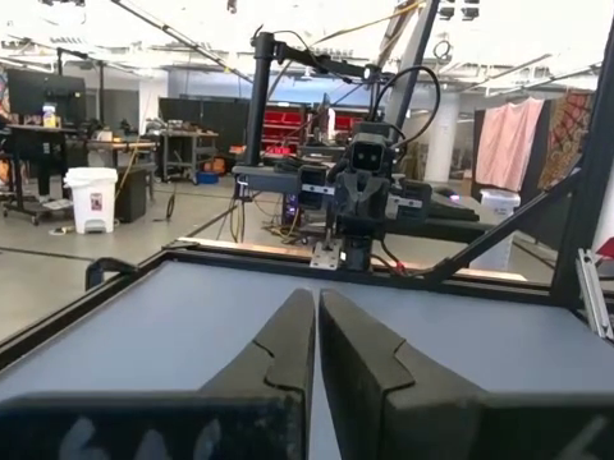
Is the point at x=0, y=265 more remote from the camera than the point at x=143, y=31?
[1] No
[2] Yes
1
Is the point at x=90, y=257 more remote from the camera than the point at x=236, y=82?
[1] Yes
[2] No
2
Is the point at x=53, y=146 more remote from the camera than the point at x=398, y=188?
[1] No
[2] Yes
2
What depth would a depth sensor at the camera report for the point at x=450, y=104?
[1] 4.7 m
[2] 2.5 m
1
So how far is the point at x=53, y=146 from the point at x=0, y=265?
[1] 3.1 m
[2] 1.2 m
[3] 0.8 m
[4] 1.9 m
4
